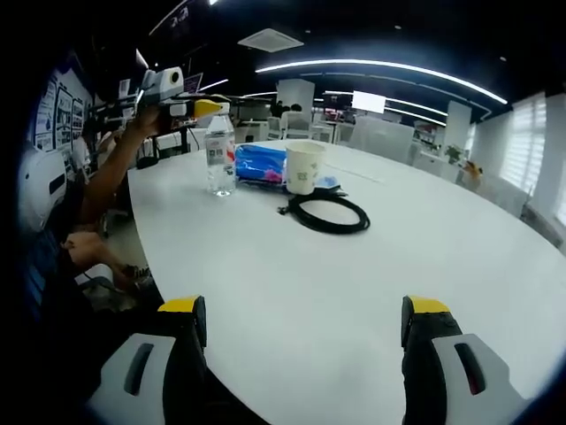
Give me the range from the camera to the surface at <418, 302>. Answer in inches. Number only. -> 3.2
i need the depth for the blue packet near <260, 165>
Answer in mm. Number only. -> 381
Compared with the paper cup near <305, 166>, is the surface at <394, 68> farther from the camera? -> Yes
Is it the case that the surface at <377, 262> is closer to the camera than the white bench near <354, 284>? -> No
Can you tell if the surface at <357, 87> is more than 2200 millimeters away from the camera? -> Yes
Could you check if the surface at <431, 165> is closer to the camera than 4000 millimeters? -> Yes
